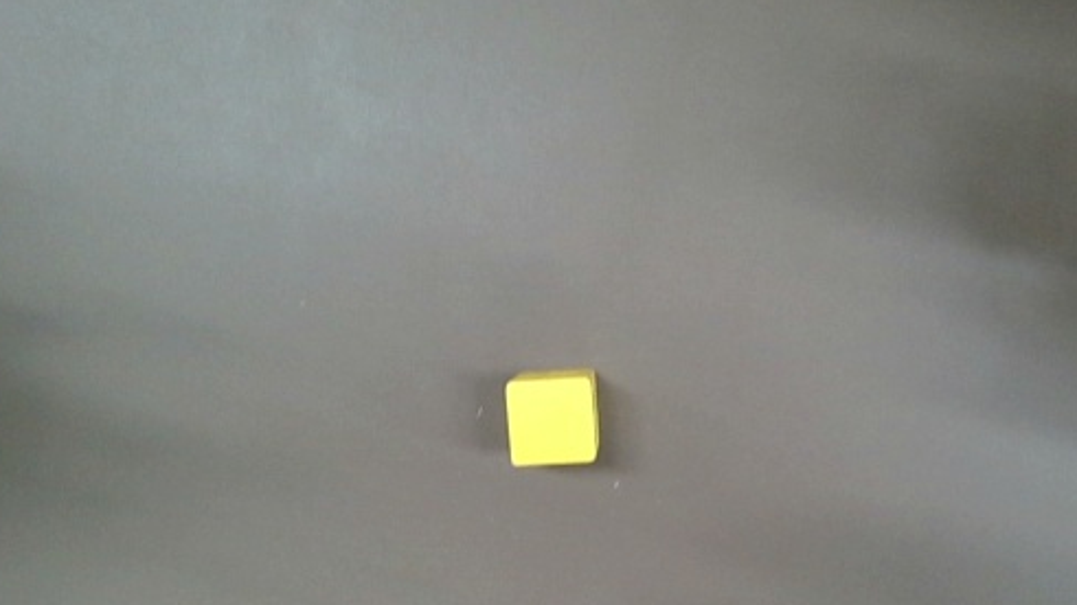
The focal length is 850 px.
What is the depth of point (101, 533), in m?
0.563
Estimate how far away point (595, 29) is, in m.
0.501
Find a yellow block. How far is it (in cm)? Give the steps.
Location: (551, 406)
Endpoints: (550, 370), (555, 462)
Apparent span = √((555 - 550)² + (462 - 370)²) = 92 px
Actual span ≈ 5.4 cm
Distance = focal length · actual span / apparent span = 850 · 5.4 / 92 = 49.9 cm
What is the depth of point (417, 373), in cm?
53.8
